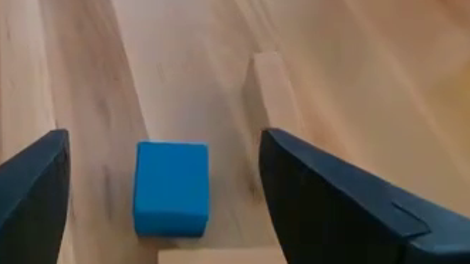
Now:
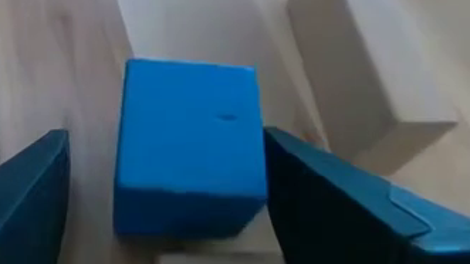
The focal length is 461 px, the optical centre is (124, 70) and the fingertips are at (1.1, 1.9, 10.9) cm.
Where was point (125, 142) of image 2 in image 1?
[137, 187]
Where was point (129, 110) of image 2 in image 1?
[140, 166]
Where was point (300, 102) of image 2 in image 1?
[246, 157]
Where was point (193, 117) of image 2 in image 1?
[173, 174]
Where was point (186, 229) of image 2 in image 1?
[172, 233]
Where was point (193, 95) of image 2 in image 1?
[173, 163]
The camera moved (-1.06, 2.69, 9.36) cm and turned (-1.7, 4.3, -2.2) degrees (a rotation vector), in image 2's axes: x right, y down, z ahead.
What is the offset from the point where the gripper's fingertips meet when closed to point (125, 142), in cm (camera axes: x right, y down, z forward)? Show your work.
In image 1: (137, 187)
Lens distortion: small
Without the rotation = (137, 187) rotated by (1.7, -4.3, 2.2) degrees = (98, 172)
Disparity in y = 172 - 142 = 30 px
Pixels from centre = 172 - 70 = 102 px
Depth = (focal length · move down - pixels from centre · move ahead) / disparity = (461 · 2.69 - 102 · 9.36) / 30 = (1240.09 - 954.72) / 30 = 285.37 / 30 = 9.5 cm
Right of the camera = (x - centre x) · depth / focal length = (125 - 124) · 9.5 / 461 = 0.0 cm
Down from the camera = (y - centre y) · depth / focal length = (142 - 70) · 9.5 / 461 = 1.5 cm
From the fingertips = (right, down, depth) - fingertips = (0.0, 1.5, 9.5) - (1.1, 1.9, 10.9) = (-1.1, -0.4, -1.4) cm
Would the fingertips close on that exact spot? yes
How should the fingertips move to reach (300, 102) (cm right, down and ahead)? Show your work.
In image 1: (246, 157)
Lens distortion: small
Without the rotation = (246, 157) rotated by (1.7, -4.3, 2.2) degrees = (206, 145)
Disparity in x = 206 - 300 = -94 px
Pixels from centre = 206 - 124 = 82 px
Depth = (focal length · move right - pixels from centre · move ahead) / disparity = (461 · (-1.06) - 82 · 9.36) / (-94) = (-488.66 - 767.52) / (-94) = -1256.18 / (-94) = 13.4 cm
Right of the camera = (x - centre x) · depth / focal length = (300 - 124) · 13.4 / 461 = 5.1 cm
Down from the camera = (y - centre y) · depth / focal length = (102 - 70) · 13.4 / 461 = 0.9 cm
From the fingertips = (right, down, depth) - fingertips = (5.1, 0.9, 13.4) - (1.1, 1.9, 10.9) = (4.0, -1.0, 2.5) cm
Would the fingertips close on that exact spot? no
